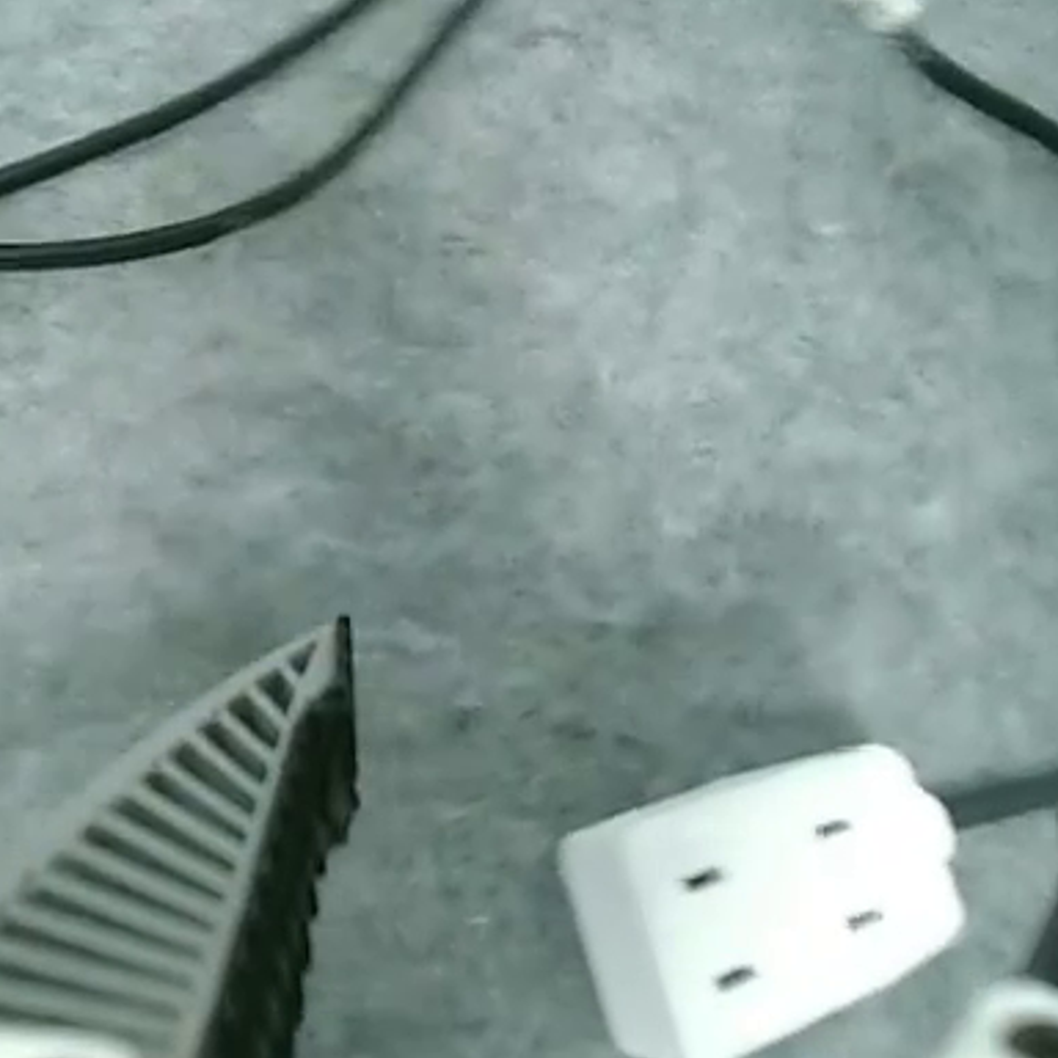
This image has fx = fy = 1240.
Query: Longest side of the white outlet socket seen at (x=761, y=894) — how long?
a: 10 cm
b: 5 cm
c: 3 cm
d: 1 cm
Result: b: 5 cm
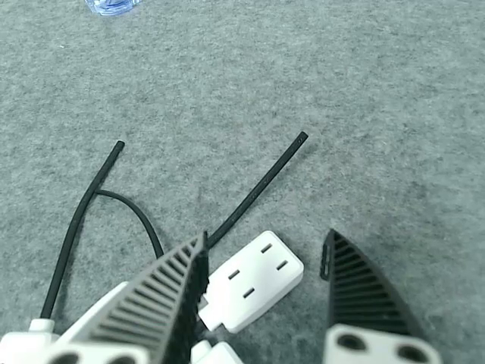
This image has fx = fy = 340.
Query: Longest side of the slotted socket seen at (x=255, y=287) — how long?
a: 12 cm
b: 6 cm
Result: b: 6 cm
